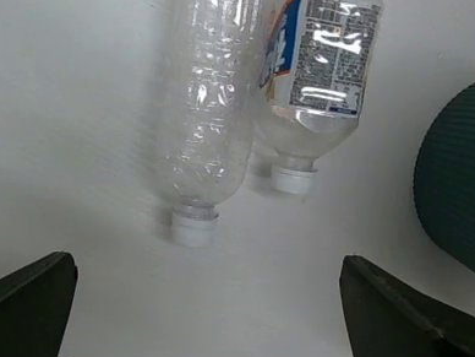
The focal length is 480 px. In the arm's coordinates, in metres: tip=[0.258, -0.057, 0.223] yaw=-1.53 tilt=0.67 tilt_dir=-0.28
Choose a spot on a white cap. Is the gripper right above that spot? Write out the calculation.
White cap: pixel (287, 180)
Where the gripper would land: (147, 161)
Error right in the image: about 0.092 m
Error up in the image: about -0.011 m
Image right, in the arm's axes = (cos(yaw), sin(yaw)) = (cos(-1.53), sin(-1.53)) = (0.041, -0.999)
Image up, in the arm's axes = (-sin(yaw), cos(yaw)) = (0.999, 0.041)
Move = error right * image right + error up * image up = 0.092 * (0.041, -0.999) + (-0.011) * (0.999, 0.041) = (-0.007, -0.092) m
Target = tip + move = (0.258, -0.057) + (-0.007, -0.092) = (0.251, -0.149) m
Distance to move = sqrt((-0.007)^2 + (-0.092)^2) = 0.092 m
Lined up (within 0.02 m)? 0.092 >= 0.02, so no
